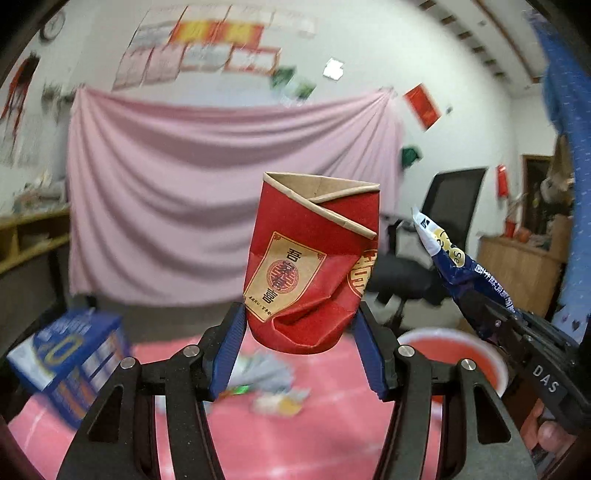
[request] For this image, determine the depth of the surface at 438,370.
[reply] 6.0 cm
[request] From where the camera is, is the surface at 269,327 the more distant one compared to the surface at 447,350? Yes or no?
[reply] no
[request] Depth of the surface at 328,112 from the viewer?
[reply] 103.6 cm
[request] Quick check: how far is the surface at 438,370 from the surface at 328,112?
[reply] 124.7 cm
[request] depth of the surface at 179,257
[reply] 92.5 cm
